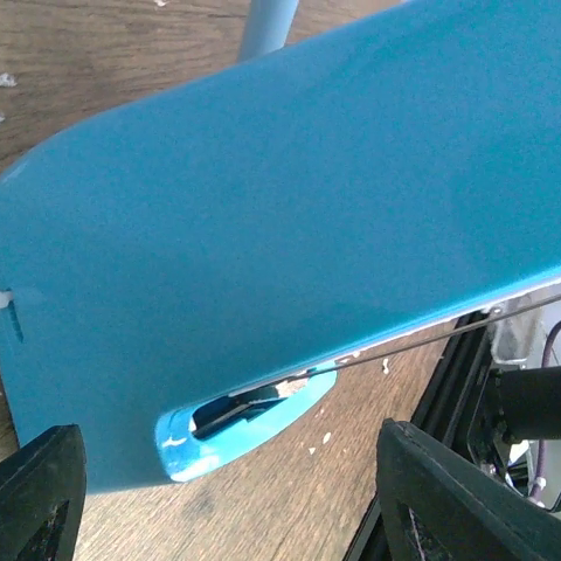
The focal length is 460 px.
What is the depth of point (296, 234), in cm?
8.4
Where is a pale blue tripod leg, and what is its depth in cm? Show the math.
Position in the image: (268, 40)
Opposite edges: (245, 25), (286, 35)
Size in pixels = √((286 − 245)² + (35 − 25)²) = 42 px
True size ≈ 1.2 cm
Depth = focal length × true size ÷ size in pixels = 460 × 1.2 ÷ 42 = 13.1 cm
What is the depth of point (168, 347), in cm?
10.1
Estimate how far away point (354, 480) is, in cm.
26.4
